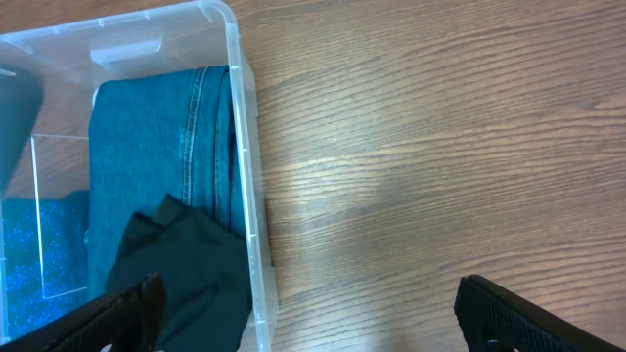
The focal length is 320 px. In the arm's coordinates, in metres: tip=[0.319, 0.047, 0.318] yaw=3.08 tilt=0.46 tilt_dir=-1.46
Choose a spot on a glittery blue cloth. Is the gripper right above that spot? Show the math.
Glittery blue cloth: pixel (35, 309)
Going straight down, the gripper lands at: (331, 207)
Gap right in the image ≈ -0.319 m
Gap up in the image ≈ -0.109 m
Image right, in the arm's axes = (cos(yaw), sin(yaw)) = (cos(3.08), sin(3.08)) = (-0.998, 0.062)
Image up, in the arm's axes = (-sin(yaw), cos(yaw)) = (-0.062, -0.998)
Move = gap right × image right + gap up × image up = -0.319 × (-0.998, 0.062) + (-0.109) × (-0.062, -0.998) = (0.325, 0.089) m
Target = tip + move = (0.319, 0.047) + (0.325, 0.089) = (0.644, 0.136) m
Length of the move = √(0.325² + 0.089²) = 0.337 m
Lined up (within 0.02 m)? 0.337 ≥ 0.02, so no
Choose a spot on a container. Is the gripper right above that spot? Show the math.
Container: pixel (179, 37)
Going straight down, the gripper lands at: (331, 207)
Gap right in the image ≈ -0.164 m
Gap up in the image ≈ 0.189 m
Image right, in the arm's axes = (cos(yaw), sin(yaw)) = (cos(3.08), sin(3.08)) = (-0.998, 0.062)
Image up, in the arm's axes = (-sin(yaw), cos(yaw)) = (-0.062, -0.998)
Move = gap right × image right + gap up × image up = -0.164 × (-0.998, 0.062) + 0.189 × (-0.062, -0.998) = (0.152, -0.199) m
Target = tip + move = (0.319, 0.047) + (0.152, -0.199) = (0.471, -0.152) m
Length of the move = √(0.152² + (-0.199)²) = 0.250 m
Lined up (within 0.02 m)? 0.250 ≥ 0.02, so no
